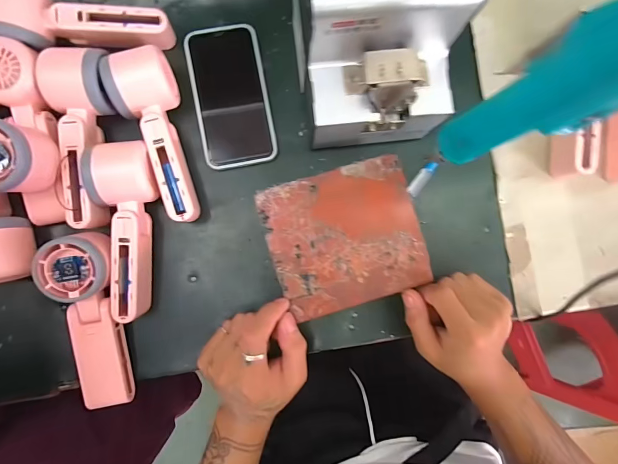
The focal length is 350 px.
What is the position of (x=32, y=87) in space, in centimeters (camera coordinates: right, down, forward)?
(-25.2, -13.2, 32.5)

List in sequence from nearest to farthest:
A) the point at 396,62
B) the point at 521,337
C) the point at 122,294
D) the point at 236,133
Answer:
the point at 396,62, the point at 122,294, the point at 236,133, the point at 521,337

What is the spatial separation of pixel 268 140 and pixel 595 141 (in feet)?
1.08

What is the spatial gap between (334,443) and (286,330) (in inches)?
14.42

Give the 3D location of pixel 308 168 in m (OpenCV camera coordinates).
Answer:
(0.000, -0.069, 0.382)

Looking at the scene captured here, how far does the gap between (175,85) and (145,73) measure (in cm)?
4.3

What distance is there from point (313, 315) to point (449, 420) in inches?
10.52

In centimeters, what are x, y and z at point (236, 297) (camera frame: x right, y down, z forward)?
(-7.8, 7.0, 38.1)

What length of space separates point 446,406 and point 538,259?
0.724 feet

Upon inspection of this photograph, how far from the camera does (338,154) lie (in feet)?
1.26

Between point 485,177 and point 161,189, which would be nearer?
point 161,189

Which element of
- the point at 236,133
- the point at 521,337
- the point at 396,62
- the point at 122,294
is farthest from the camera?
the point at 521,337

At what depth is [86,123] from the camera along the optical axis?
1.095ft

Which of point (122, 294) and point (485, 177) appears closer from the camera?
point (122, 294)

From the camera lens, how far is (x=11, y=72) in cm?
31.9

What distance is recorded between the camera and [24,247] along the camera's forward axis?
34.2 cm

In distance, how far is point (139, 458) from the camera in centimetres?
49.5

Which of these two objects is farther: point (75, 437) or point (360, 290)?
point (75, 437)

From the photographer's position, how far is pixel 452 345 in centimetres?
33.2

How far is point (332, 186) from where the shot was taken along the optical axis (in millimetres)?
342

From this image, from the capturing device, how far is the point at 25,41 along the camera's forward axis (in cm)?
32.7

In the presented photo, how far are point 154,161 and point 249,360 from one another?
20.1 cm

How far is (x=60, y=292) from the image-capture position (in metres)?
0.32
